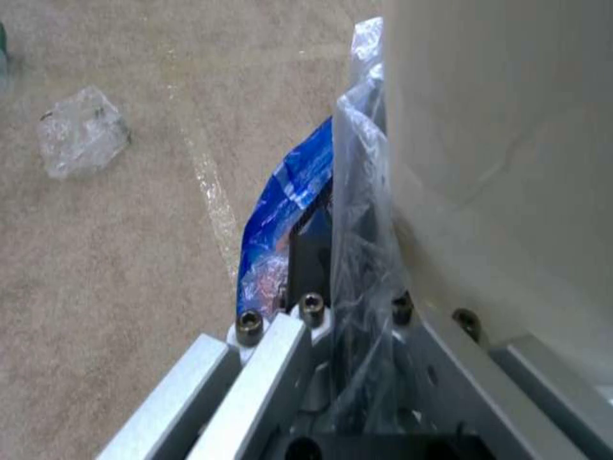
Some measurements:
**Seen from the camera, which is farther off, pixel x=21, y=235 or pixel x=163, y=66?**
Pixel x=163, y=66.

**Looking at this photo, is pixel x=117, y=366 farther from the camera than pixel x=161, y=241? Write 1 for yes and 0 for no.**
0

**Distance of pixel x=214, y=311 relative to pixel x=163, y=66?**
441 millimetres.

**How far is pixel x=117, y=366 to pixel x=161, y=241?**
153 millimetres.

